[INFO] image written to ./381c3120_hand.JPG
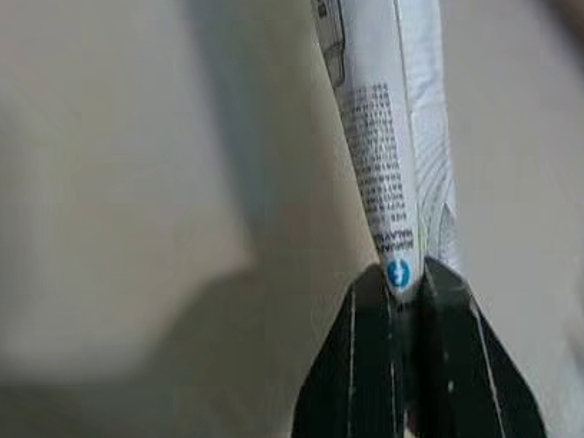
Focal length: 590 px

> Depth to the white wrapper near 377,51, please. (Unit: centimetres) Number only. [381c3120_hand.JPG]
9.9
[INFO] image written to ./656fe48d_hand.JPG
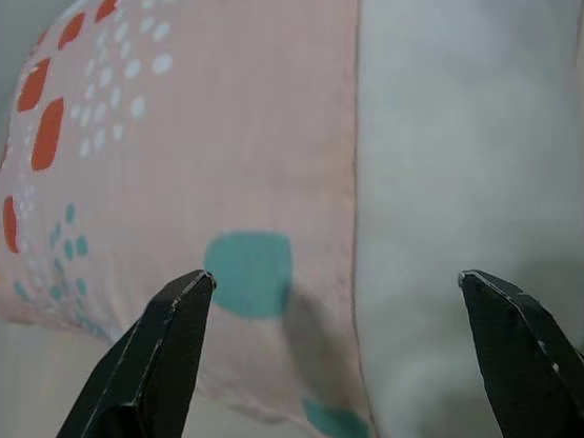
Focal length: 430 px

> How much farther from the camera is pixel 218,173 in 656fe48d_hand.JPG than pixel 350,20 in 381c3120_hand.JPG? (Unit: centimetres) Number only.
6.6
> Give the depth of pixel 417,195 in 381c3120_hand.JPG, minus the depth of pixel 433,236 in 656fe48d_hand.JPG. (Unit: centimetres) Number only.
-2.8
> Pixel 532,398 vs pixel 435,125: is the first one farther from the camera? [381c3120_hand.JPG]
nope
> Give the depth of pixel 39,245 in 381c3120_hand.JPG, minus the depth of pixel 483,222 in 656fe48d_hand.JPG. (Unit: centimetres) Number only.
-2.5
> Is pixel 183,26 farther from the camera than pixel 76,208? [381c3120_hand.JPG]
yep
